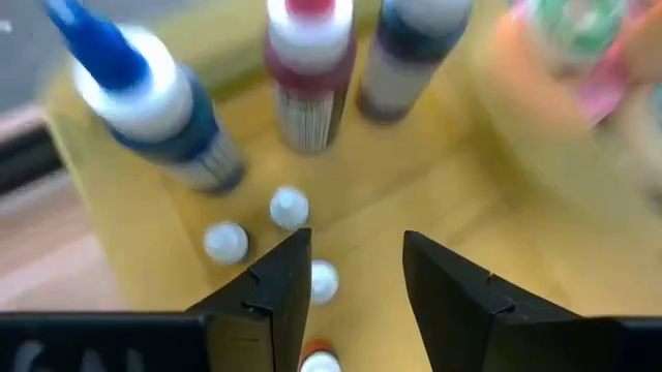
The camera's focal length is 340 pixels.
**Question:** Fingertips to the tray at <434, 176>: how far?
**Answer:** 10.1 cm

